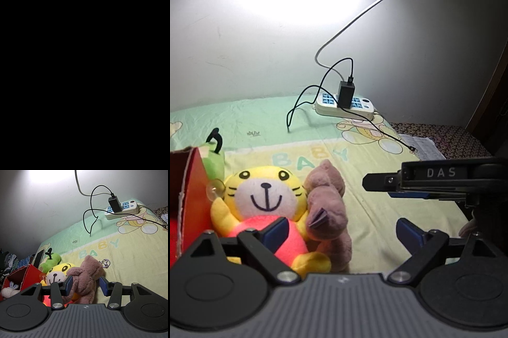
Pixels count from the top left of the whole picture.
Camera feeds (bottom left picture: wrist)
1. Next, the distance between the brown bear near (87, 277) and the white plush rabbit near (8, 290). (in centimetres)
Approx. 39.0 centimetres
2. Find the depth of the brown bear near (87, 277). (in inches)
Approx. 9.0 inches
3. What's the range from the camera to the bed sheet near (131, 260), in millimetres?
Approx. 251 millimetres
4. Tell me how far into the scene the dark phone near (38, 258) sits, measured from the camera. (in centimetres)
Approx. 56.2 centimetres
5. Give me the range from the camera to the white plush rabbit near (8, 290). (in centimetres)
Approx. 32.3 centimetres
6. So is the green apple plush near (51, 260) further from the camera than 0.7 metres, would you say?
No
